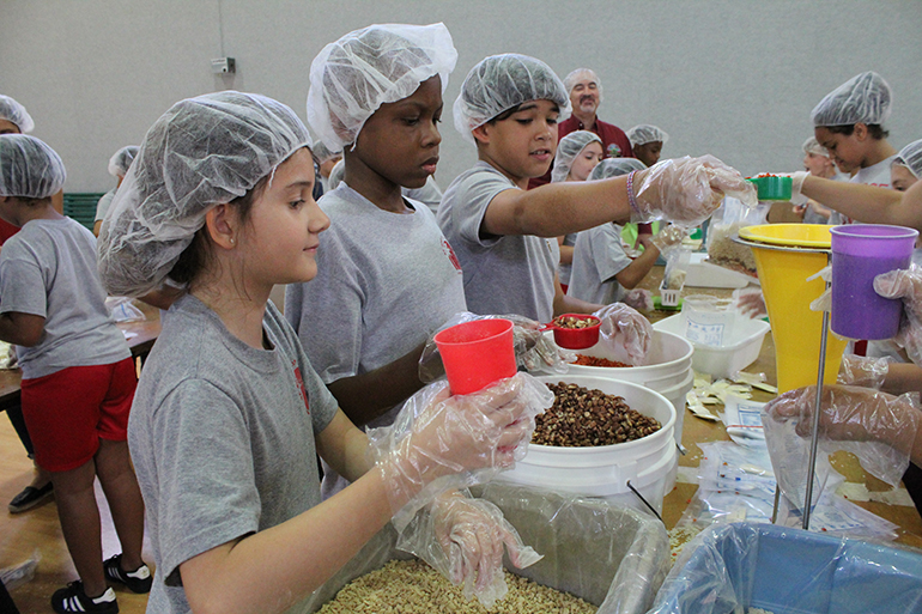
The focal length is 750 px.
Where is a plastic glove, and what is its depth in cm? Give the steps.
Location: (454, 441)
Edges: (384, 476), (547, 390)
Size in pixels = sqrt((547 - 384)^2 + (476 - 390)^2) = 184 px
Physical size ≈ 21.6 cm
Depth = focal length * physical size / size in pixels = 750 * 21.6 / 184 = 88.0 cm
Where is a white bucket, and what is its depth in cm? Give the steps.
Location: (608, 459)
Edges: (498, 478), (673, 439)
Size in pixels = sqrt((673 - 498)^2 + (478 - 439)^2) = 179 px
Physical size ≈ 28.1 cm
Depth = focal length * physical size / size in pixels = 750 * 28.1 / 179 = 117.7 cm
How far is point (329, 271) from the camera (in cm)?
121.6
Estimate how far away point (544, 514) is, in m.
1.129
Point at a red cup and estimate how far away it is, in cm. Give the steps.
Location: (477, 354)
Edges: (446, 371), (511, 335)
Size in pixels = sqrt((511 - 446)^2 + (371 - 335)^2) = 74 px
Physical size ≈ 8.8 cm
Depth = focal length * physical size / size in pixels = 750 * 8.8 / 74 = 89.2 cm
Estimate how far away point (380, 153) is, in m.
1.304
